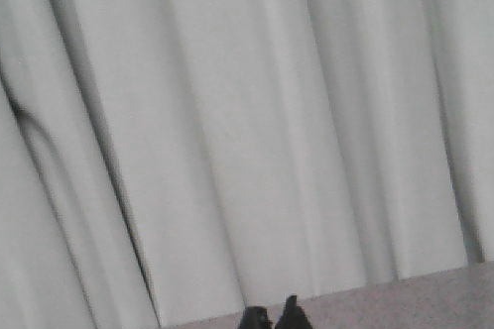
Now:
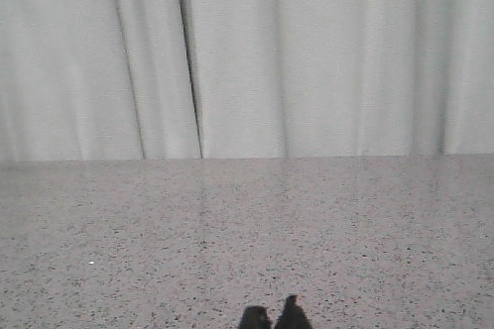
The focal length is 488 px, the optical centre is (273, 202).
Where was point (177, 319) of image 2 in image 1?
out of view
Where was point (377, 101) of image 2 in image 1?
[324, 242]
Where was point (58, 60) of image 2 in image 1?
out of view
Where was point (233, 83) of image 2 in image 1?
[180, 251]
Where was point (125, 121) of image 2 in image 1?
[75, 307]
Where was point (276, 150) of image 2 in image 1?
[234, 304]
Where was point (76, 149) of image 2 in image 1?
out of view
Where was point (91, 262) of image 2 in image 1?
out of view
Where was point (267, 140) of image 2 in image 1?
[223, 296]
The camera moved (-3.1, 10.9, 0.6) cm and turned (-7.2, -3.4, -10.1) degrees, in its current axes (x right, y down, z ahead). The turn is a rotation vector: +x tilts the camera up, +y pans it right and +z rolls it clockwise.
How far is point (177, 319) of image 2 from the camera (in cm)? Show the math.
Match in image 1: out of view, so can't triangulate
Depth by eye: about 29.0 cm
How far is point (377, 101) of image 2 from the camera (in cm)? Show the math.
Match in image 1: (324, 242)
Lens distortion: small
Without the rotation = (324, 242) rotated by (7.2, 3.4, 10.1) degrees = (351, 192)
Parallax in y = 192 - 101 = 91 px
Pixels from centre = 192 - 202 = -10 px
Depth = (focal length * move down - pixels from centre * move ahead) / parallax = (488 * 10.9 - (-10) * 0.6) / 91 = (5319.2 - (-6)) / 91 = 5325.2 / 91 = 58.5 cm
